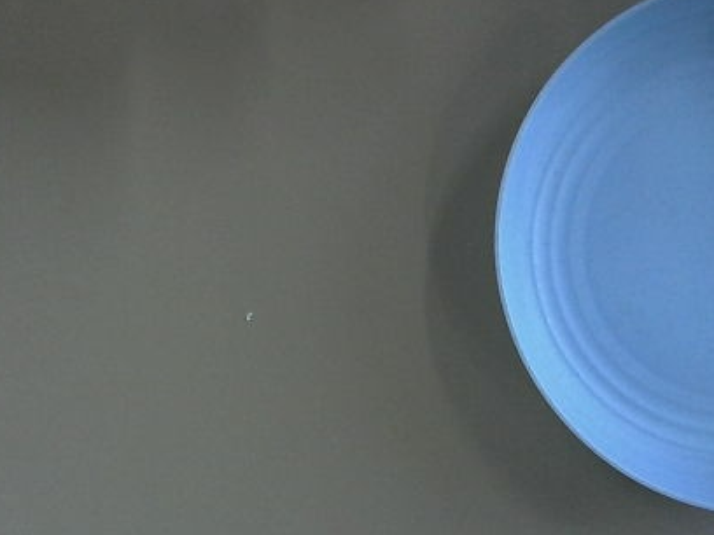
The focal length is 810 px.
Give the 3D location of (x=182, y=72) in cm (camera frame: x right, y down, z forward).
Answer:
(-8.0, -8.9, 37.1)

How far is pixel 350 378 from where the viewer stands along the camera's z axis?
0.37 m

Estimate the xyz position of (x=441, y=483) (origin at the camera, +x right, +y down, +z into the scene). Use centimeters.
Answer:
(3.8, 9.7, 36.6)

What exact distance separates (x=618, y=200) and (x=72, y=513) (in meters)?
0.28

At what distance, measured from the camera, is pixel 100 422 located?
36.2cm

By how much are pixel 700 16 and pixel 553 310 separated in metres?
0.15

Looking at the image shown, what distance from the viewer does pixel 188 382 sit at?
0.36 metres

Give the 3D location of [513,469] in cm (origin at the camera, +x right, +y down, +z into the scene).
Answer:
(7.0, 9.1, 36.8)

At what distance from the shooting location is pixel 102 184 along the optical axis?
36.7cm

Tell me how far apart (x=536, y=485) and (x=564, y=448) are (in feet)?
0.07

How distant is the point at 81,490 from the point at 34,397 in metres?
0.05

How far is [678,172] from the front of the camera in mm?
376

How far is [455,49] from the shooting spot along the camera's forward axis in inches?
14.82

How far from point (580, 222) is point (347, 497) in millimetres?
162

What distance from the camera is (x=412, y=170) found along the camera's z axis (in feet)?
1.22

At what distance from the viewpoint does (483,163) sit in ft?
1.23

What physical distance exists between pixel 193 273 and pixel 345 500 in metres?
0.12

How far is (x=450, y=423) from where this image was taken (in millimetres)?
368
